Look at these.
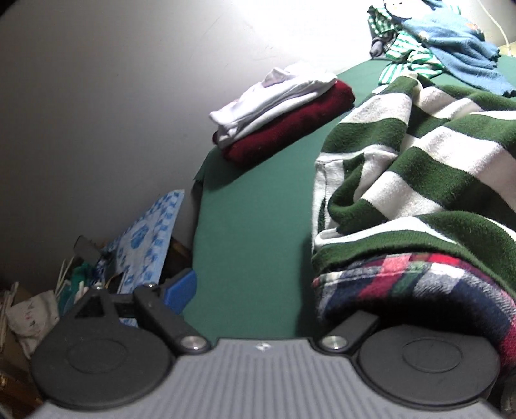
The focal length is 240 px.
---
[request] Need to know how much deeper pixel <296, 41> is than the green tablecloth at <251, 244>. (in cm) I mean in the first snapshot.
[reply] 18.1 cm
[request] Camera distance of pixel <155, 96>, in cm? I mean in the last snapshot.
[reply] 51.0 cm
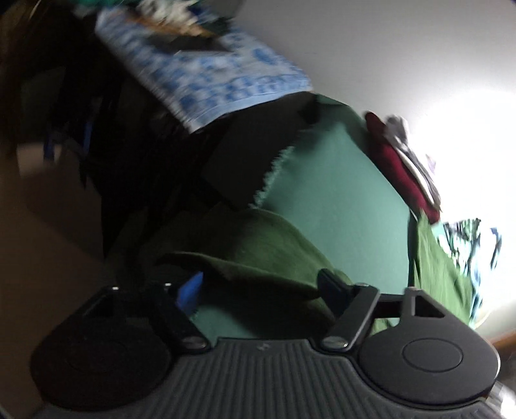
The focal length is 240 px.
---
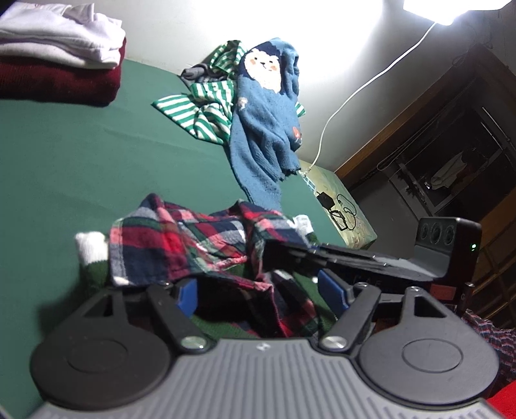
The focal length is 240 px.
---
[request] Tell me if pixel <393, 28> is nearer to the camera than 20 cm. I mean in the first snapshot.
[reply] No
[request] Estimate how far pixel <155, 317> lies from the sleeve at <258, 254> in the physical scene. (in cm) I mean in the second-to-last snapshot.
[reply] 10.7 cm
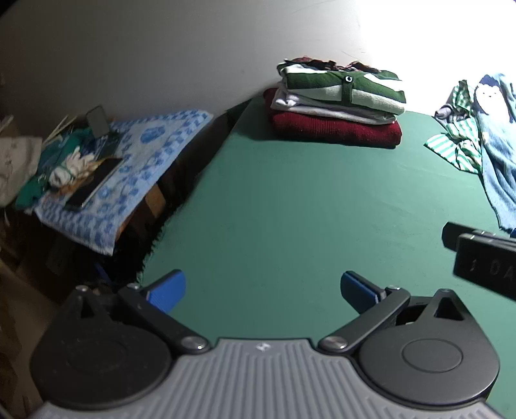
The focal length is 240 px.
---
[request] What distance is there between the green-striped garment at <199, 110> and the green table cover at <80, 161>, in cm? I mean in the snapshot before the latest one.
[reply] 25.9 cm
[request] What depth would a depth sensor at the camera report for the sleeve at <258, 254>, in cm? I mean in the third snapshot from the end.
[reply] 17.6 cm
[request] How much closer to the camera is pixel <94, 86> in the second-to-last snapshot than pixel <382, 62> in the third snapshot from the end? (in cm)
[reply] 29.5 cm
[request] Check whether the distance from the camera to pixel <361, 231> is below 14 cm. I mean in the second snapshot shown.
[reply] No
